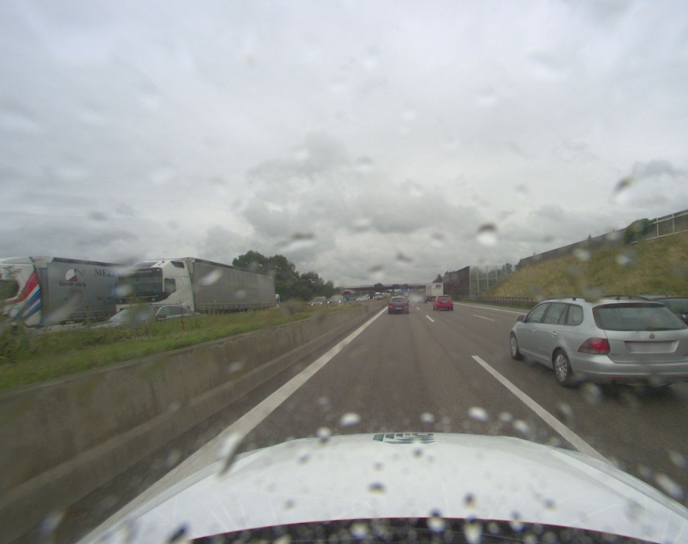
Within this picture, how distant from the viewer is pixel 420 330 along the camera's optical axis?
604 inches

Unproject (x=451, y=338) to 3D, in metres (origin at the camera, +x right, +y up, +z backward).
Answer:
(3.68, -2.22, -11.98)

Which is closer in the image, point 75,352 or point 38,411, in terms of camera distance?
point 38,411

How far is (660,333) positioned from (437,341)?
8.04m

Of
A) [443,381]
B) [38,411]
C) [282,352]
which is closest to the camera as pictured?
[38,411]

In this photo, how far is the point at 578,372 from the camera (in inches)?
196

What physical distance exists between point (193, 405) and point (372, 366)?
13.4 feet

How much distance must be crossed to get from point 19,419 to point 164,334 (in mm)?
3740

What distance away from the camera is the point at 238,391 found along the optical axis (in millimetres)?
5865

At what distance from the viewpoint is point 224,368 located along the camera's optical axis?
565 centimetres

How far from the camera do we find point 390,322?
66.6 feet

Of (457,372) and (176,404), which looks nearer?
(176,404)

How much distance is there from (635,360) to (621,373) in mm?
400

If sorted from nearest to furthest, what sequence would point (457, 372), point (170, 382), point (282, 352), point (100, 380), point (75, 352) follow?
1. point (100, 380)
2. point (170, 382)
3. point (75, 352)
4. point (457, 372)
5. point (282, 352)

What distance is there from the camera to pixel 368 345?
441 inches

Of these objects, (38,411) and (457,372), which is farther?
(457,372)

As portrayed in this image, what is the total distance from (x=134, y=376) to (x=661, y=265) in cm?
3348

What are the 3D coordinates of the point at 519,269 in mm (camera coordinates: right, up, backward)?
(35644, 462, -70556)

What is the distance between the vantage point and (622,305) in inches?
171

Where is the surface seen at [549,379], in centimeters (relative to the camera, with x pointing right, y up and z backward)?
(361, -186, -595)

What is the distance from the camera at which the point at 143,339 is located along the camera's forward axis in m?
6.03

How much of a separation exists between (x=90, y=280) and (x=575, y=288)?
3915 cm

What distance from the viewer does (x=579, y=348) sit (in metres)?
4.92
